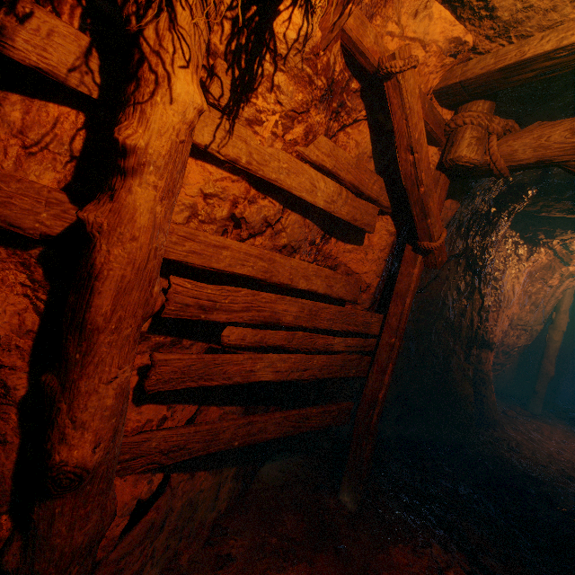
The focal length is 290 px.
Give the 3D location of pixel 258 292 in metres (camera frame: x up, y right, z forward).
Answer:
(-0.04, -0.22, 2.15)

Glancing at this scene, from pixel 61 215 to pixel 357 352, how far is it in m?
3.38

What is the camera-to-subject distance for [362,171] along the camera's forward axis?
2.56 metres

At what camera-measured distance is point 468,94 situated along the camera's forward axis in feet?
8.31

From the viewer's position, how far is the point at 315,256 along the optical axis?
9.45 feet

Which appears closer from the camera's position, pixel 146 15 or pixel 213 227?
pixel 146 15

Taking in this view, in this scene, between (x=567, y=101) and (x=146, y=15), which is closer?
(x=146, y=15)

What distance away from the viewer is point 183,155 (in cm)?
137

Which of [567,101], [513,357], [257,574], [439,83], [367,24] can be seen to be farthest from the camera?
[513,357]

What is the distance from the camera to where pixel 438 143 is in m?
2.83

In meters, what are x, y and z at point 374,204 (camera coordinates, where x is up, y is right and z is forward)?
(0.81, 0.85, 2.81)

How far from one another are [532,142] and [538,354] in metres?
11.2

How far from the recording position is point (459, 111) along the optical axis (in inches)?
107

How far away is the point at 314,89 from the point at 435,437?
222 inches

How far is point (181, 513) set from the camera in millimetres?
2240

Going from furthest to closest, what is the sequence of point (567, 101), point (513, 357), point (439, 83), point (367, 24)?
point (513, 357)
point (567, 101)
point (439, 83)
point (367, 24)

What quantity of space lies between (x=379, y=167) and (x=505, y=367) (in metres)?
9.07

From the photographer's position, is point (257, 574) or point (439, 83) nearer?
point (257, 574)

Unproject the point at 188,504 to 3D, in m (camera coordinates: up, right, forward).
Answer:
(-1.75, -0.80, 2.31)

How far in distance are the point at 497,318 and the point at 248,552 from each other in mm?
6671

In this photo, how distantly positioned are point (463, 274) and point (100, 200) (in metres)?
5.32

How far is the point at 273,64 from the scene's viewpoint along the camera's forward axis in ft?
5.72

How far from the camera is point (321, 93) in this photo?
200 centimetres
